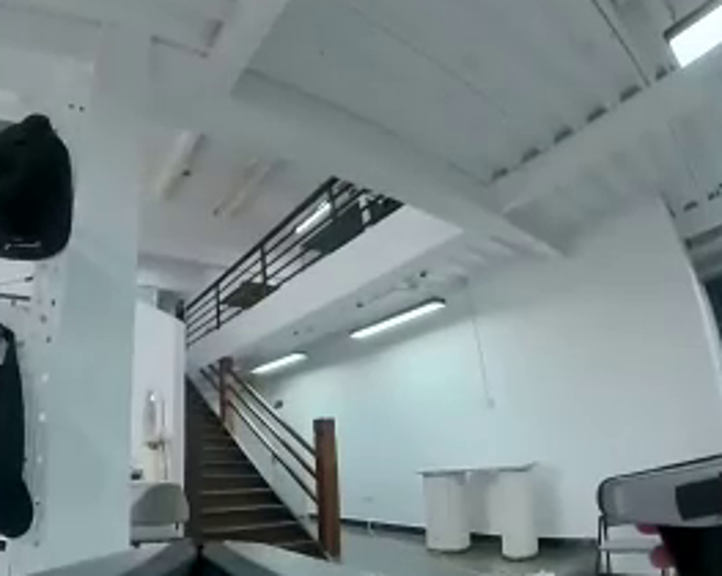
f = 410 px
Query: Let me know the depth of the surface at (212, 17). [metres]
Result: Approx. 1.46 meters
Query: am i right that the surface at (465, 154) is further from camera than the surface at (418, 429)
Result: No
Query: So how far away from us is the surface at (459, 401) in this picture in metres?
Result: Approx. 4.15 meters
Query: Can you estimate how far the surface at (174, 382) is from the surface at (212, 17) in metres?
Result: Approx. 2.40 meters
